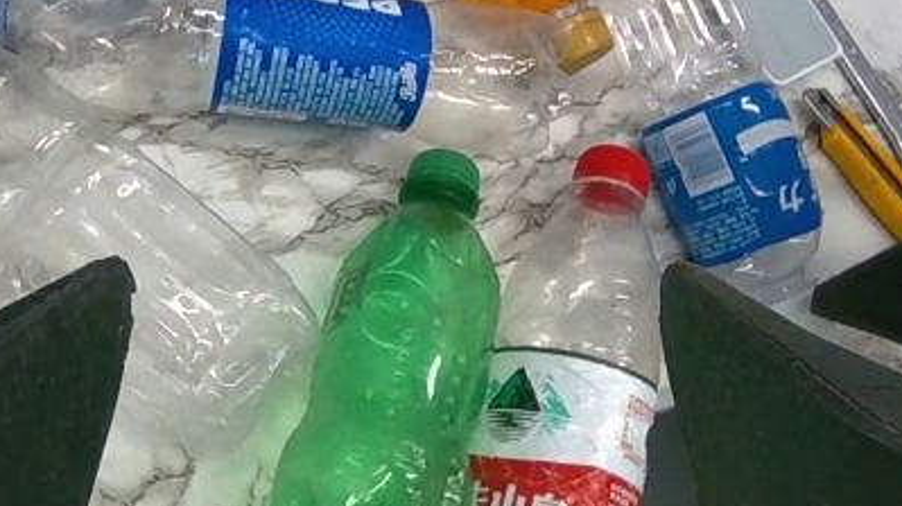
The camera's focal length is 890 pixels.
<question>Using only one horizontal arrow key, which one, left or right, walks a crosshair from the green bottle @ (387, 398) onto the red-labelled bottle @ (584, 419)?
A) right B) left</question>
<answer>A</answer>
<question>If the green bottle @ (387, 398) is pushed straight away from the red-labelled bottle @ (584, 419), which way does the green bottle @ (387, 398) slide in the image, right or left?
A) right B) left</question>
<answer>B</answer>
